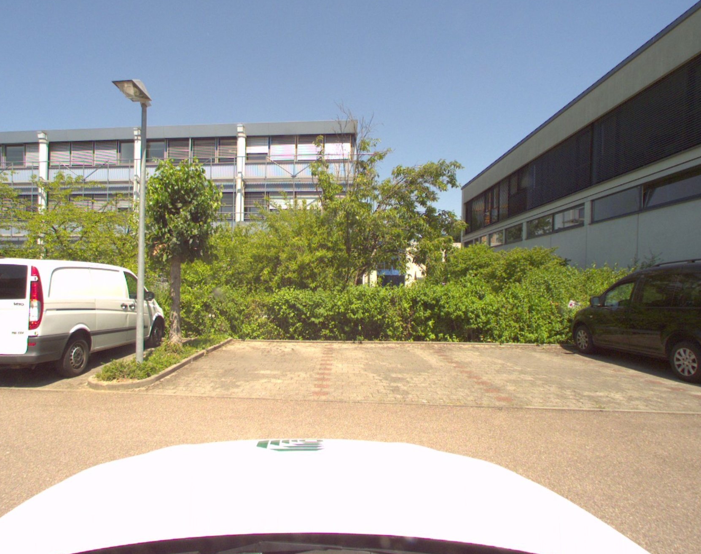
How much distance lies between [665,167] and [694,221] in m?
2.12

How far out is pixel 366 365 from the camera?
7491 millimetres

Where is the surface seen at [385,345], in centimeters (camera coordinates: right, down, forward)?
(73, 162, 999)

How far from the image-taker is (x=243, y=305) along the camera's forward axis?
1080 cm

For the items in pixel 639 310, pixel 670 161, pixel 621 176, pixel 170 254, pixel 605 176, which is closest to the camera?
pixel 170 254

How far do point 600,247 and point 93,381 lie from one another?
723 inches

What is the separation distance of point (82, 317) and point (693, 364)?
31.5 feet

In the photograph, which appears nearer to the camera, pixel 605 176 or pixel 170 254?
pixel 170 254

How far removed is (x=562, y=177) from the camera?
2108 cm

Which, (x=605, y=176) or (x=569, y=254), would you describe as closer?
(x=605, y=176)

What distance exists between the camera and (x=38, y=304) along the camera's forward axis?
17.1ft

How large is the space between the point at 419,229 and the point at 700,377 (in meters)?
7.96

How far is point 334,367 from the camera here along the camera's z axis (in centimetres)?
736

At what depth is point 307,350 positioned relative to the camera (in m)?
9.20

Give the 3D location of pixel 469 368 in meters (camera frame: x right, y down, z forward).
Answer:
(1.97, 1.57, 7.53)

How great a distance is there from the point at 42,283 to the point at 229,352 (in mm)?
4015

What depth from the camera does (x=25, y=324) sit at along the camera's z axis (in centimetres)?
507

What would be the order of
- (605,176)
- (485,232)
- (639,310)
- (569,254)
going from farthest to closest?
(485,232) → (569,254) → (605,176) → (639,310)

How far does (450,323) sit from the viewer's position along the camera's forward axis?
11127 mm

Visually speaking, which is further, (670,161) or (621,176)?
(621,176)

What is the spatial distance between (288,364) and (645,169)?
565 inches

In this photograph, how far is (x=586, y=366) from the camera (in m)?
8.10

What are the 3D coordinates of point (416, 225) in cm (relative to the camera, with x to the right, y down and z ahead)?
(196, -162, 1365)
